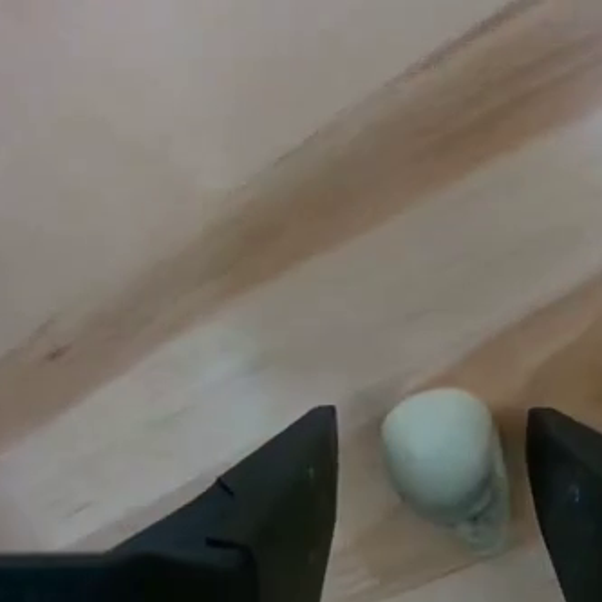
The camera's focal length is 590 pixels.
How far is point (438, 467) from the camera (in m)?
0.103
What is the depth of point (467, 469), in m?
0.103
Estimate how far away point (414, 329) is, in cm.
11.1
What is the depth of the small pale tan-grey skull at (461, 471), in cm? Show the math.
True size ≈ 2.1 cm
Endpoints: (393, 486), (502, 462)
Apparent size = sqrt((502 - 393)^2 + (486 - 462)^2) = 112 px
Distance = focal length * true size / apparent size = 590 * 2.1 / 112 = 11.1 cm
